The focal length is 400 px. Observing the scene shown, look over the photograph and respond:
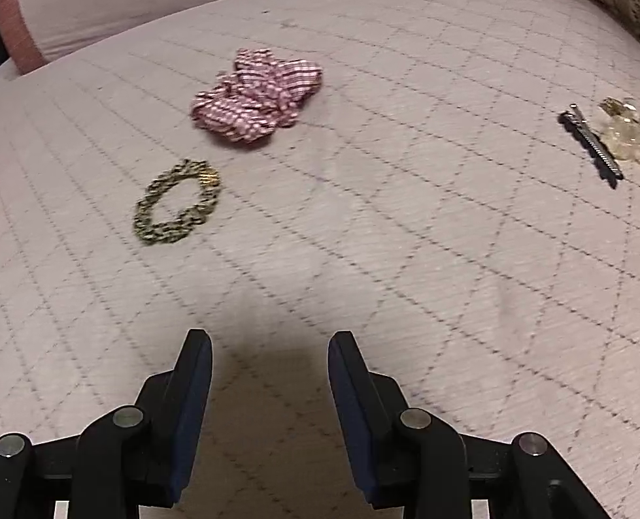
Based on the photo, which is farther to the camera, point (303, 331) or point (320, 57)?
point (320, 57)

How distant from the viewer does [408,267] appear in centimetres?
18.5

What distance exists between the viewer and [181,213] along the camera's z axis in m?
0.232

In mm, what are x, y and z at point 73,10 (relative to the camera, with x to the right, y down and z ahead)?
(-356, -373, 428)

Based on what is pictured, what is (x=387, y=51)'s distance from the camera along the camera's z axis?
0.930 feet

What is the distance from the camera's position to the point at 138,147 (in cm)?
27.8

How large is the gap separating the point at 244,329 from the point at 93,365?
8.7 cm

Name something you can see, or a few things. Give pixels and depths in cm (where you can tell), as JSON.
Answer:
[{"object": "red checked scrunchie", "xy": [258, 94], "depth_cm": 23.7}, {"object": "leopard-print hair tie", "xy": [177, 202]}]

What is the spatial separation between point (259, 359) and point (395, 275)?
0.072 meters

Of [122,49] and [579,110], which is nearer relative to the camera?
[579,110]

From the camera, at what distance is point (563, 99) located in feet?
0.749

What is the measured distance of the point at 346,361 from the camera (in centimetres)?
10.3

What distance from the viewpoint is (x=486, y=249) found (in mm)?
181

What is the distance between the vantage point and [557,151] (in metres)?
0.206

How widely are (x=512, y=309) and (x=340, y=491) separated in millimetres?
103

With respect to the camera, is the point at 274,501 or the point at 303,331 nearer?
the point at 274,501

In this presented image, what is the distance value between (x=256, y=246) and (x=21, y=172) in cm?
27.2

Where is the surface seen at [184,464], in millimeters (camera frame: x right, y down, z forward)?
(-27, 44, 74)
